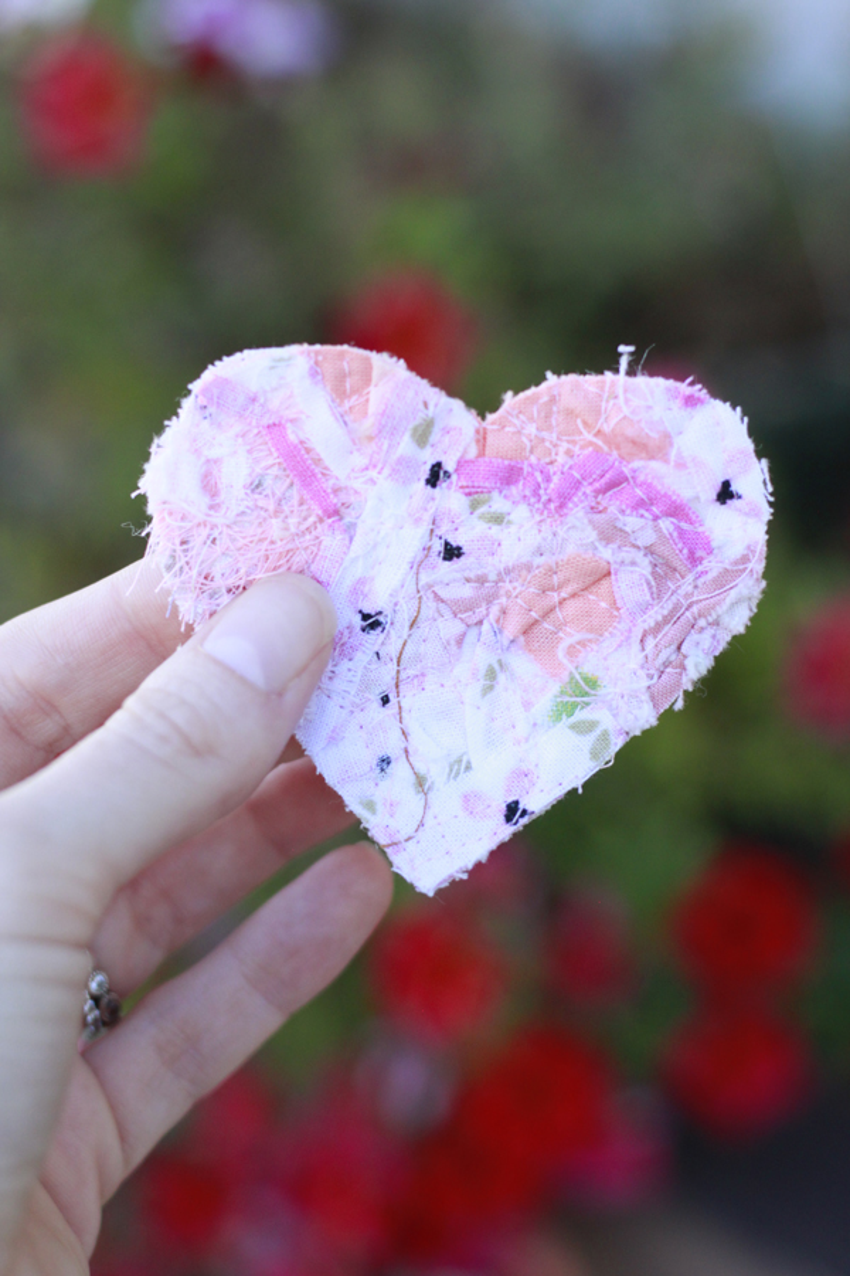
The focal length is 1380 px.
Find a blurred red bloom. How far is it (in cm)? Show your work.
Location: (506, 1137)
Edges: (404, 1251), (588, 1047)
Span in pixels = sqrt((588 - 404)**2 + (1251 - 1047)**2) = 275 px
Real span ~ 5.2 cm
Depth = focal length * real span / span in pixels = 1380 * 5.2 / 275 = 26.1 cm
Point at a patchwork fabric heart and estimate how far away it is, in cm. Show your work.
Location: (468, 572)
Edges: (140, 487), (740, 631)
Span in pixels = sqrt((740 - 140)**2 + (631 - 487)**2) = 617 px
Real span ~ 8.3 cm
Depth = focal length * real span / span in pixels = 1380 * 8.3 / 617 = 18.6 cm
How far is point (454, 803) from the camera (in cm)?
18.5
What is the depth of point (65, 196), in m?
0.337
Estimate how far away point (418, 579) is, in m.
0.186
